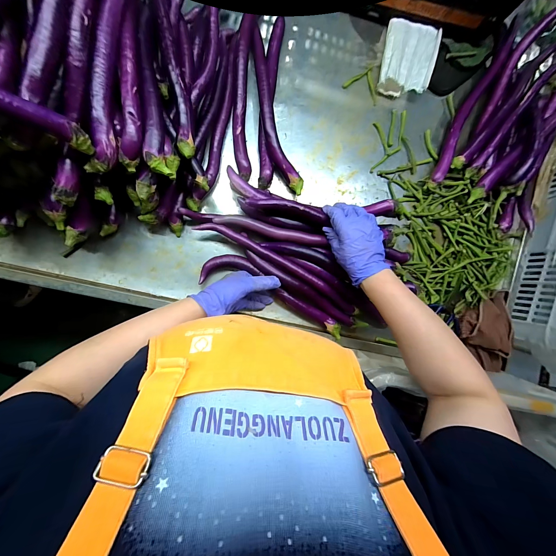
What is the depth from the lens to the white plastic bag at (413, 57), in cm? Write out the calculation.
Opposite edges: (409, 21), (393, 98)
Physical span across the view ≈ 16.6 cm
Apparent span = √((409 - 393)² + (98 - 21)²) = 79 px
Focal length ≈ 250 px
Distance from the camera = focal length × physical span / apparent span = 250 × 16.6 / 79 = 52.5 cm
